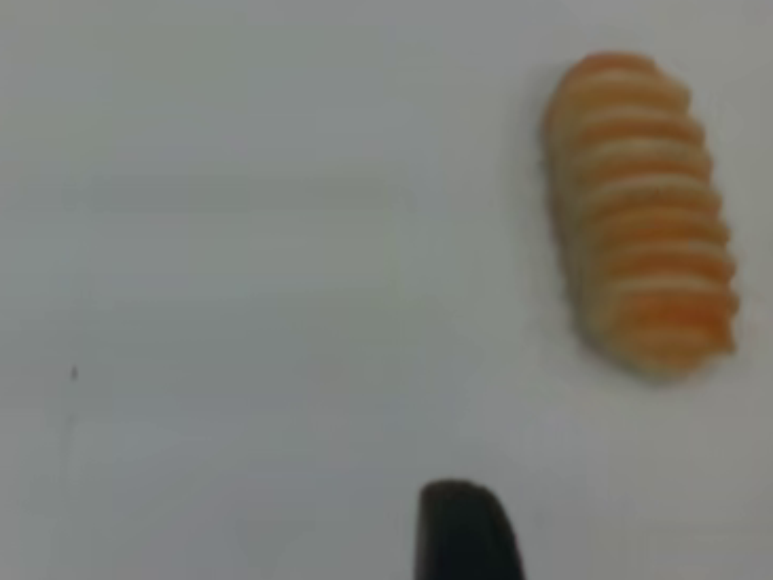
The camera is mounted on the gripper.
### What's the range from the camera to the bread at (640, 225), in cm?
51.1 cm

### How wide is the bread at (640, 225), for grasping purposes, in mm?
64 mm

